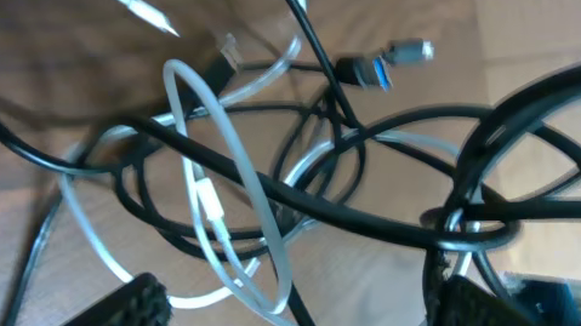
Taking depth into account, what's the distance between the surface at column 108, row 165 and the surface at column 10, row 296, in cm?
6.2 cm
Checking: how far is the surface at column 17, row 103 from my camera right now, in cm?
15.6 cm
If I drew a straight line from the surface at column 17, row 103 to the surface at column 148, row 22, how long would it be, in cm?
7.3 cm
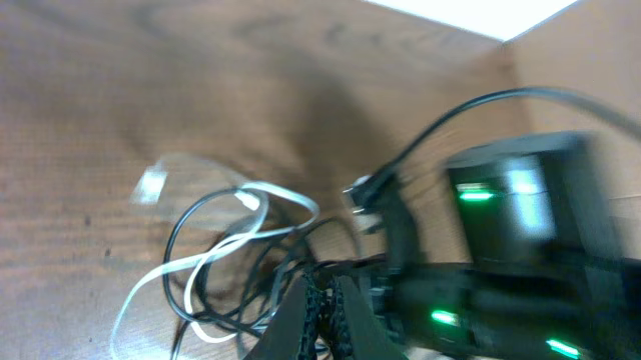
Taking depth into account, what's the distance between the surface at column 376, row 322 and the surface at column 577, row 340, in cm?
13.0 cm
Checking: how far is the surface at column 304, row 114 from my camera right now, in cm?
41.8 cm
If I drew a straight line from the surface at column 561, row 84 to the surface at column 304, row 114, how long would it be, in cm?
62.0 cm
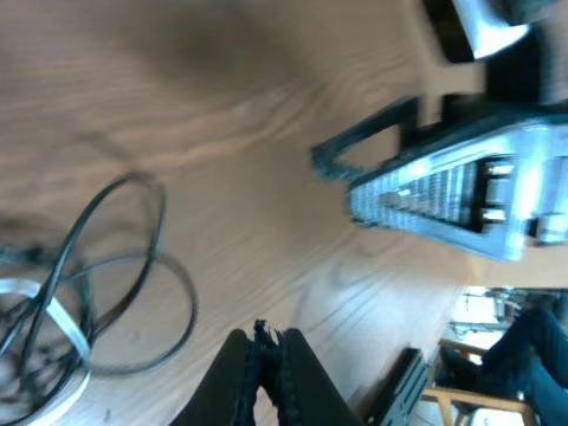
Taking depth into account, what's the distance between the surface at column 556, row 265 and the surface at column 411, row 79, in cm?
47.4 cm
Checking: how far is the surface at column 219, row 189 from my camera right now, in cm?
38.3 cm
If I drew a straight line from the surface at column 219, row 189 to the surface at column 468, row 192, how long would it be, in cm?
25.7 cm
